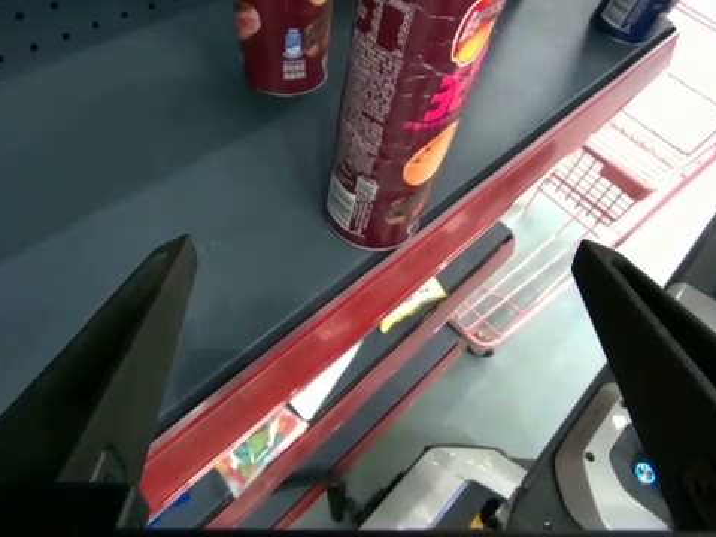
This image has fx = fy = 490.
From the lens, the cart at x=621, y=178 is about 739 mm away.
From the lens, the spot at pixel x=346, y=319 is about 312 mm away.
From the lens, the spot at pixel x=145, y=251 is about 302 mm away.
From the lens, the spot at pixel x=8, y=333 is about 263 mm away.
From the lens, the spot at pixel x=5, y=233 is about 295 mm away.
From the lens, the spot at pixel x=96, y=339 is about 88 mm away.
